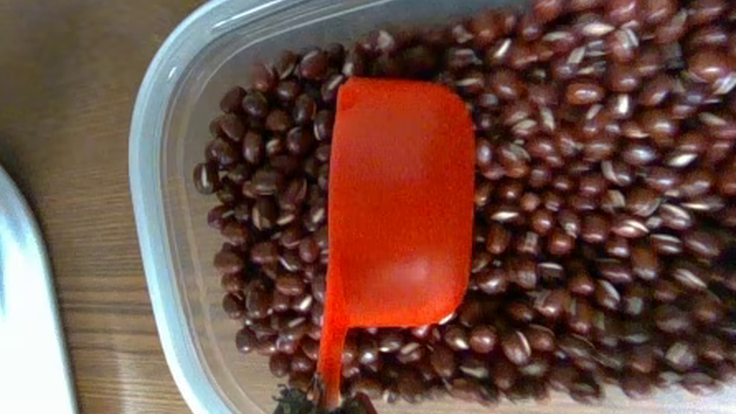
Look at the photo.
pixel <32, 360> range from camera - 232 mm.
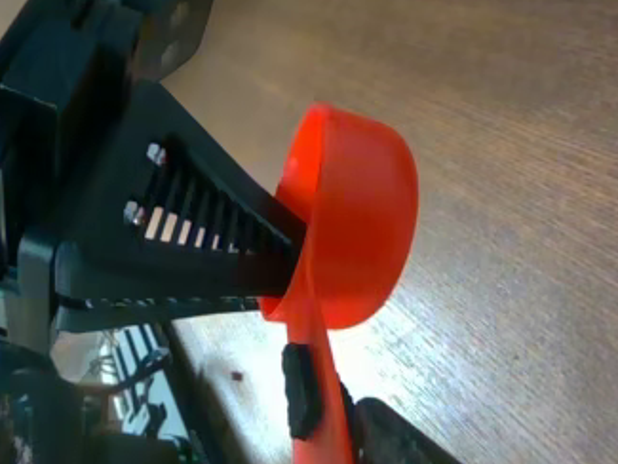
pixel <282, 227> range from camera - 181 mm.
